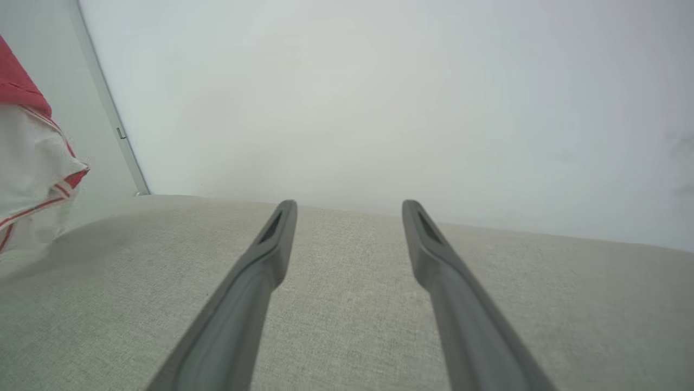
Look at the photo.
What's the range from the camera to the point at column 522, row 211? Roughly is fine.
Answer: 21in
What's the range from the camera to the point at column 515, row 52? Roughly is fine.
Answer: 17in
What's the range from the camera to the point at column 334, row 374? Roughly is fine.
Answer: 8in
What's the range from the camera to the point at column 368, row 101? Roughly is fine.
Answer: 22in
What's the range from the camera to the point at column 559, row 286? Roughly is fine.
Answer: 11in
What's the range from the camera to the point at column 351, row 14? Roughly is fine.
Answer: 20in
